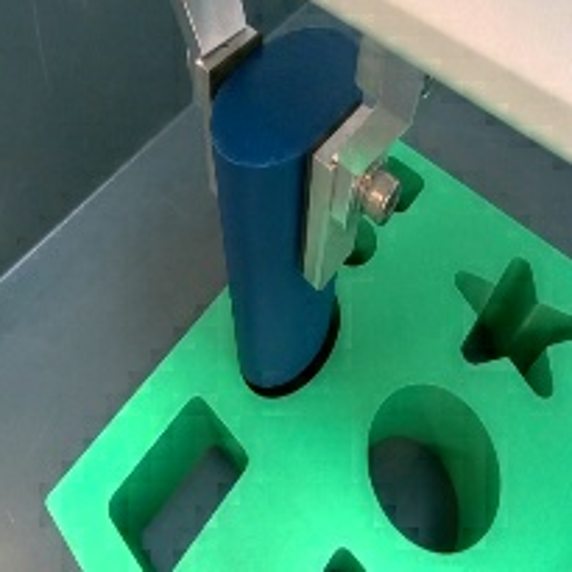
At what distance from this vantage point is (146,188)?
0.317m

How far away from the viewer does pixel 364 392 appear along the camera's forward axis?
0.194m

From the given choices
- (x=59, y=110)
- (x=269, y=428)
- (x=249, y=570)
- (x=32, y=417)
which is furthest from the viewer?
(x=59, y=110)

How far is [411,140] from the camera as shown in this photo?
0.336m

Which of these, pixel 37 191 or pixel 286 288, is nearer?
pixel 286 288

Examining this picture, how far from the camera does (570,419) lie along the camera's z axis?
189 mm

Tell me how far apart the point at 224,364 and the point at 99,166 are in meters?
0.183

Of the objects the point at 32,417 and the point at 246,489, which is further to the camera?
the point at 32,417

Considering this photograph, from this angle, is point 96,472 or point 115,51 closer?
point 96,472

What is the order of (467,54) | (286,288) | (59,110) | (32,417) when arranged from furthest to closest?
(59,110)
(32,417)
(286,288)
(467,54)

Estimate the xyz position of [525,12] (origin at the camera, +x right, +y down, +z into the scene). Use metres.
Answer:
(0.034, -0.030, 0.066)

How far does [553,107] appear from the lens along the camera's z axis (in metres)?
0.068

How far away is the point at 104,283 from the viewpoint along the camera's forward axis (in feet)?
0.915

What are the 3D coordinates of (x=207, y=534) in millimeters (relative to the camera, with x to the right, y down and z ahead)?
(-31, 73, 167)

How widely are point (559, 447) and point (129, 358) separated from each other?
21.9cm

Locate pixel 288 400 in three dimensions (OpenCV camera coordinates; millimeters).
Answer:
(1, 38, 191)

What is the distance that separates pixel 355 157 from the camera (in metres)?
0.106

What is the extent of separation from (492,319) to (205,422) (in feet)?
0.536

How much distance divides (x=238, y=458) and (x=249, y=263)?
92 mm

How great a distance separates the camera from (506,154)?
1.083 feet

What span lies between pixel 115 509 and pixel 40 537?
6.8cm

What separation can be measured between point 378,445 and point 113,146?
9.50 inches

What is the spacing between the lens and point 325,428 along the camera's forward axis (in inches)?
7.34
